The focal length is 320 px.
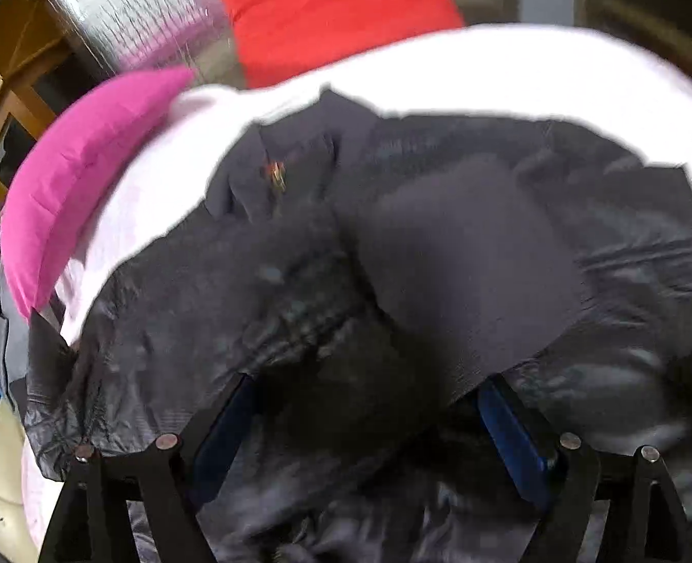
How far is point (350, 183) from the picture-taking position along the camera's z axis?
7.90 inches

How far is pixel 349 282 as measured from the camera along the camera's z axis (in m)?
0.145

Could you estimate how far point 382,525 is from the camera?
9.7 cm

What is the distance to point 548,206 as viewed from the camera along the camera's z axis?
0.434ft

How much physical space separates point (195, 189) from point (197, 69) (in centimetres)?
54.8

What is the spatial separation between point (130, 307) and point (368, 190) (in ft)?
0.777

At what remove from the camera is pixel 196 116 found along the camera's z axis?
0.360m

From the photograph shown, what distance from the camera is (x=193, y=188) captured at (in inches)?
13.29

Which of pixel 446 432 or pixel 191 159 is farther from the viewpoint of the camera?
pixel 191 159

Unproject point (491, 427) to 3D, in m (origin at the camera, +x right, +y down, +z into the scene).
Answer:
(0.047, 0.048, 0.087)

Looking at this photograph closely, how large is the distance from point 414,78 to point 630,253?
28.5cm

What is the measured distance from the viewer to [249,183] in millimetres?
243

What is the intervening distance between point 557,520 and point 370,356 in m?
0.092

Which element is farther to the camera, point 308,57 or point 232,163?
point 308,57

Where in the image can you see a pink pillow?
(74,181)

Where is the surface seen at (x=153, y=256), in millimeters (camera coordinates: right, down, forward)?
(-191, -26, 269)

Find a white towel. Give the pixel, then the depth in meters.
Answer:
(520, 73), 0.241 meters

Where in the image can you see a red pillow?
[330, 6]

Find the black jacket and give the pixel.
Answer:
[417, 258]

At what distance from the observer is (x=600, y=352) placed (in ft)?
0.319
